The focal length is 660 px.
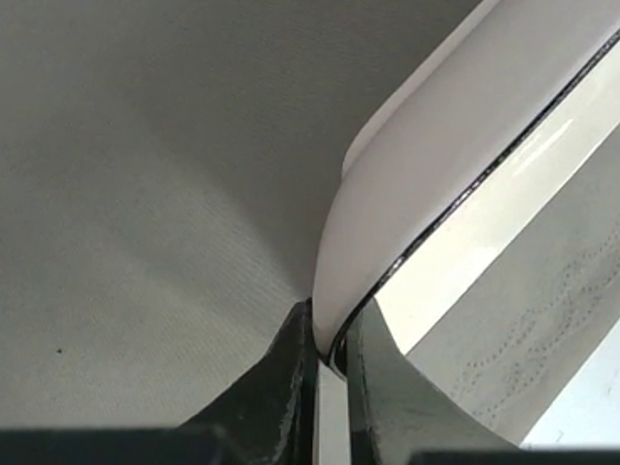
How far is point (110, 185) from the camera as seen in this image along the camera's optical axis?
17.8 centimetres

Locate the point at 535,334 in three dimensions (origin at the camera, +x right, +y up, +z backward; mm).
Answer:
(97, -44, -280)

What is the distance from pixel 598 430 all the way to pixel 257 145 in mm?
269

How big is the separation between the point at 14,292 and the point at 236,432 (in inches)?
4.81

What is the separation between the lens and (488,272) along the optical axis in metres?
0.252

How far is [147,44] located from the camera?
0.558ft

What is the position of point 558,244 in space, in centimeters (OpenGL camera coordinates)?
(10.2, -0.5, -26.6)

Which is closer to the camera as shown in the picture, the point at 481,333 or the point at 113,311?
the point at 113,311

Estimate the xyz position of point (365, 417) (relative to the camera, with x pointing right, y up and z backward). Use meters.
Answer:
(0.007, -0.023, -0.081)

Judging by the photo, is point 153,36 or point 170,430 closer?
point 170,430

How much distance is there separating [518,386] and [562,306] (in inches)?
1.59

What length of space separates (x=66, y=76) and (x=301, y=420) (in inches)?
4.69

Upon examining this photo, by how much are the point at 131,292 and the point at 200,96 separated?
0.059 metres

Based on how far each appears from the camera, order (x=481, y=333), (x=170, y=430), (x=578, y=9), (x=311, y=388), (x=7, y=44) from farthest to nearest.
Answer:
(x=481, y=333) > (x=7, y=44) > (x=578, y=9) > (x=311, y=388) > (x=170, y=430)

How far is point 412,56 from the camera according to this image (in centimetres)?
20.7

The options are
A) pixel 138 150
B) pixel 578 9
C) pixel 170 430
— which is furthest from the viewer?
pixel 138 150

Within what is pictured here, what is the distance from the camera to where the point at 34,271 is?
0.177 meters

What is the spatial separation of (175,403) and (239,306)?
3.7cm

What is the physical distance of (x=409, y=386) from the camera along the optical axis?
92 millimetres

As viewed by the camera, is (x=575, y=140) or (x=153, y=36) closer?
(x=153, y=36)

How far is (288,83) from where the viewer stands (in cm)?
19.1

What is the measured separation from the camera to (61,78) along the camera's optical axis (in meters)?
0.164

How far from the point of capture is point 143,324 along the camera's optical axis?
0.197m
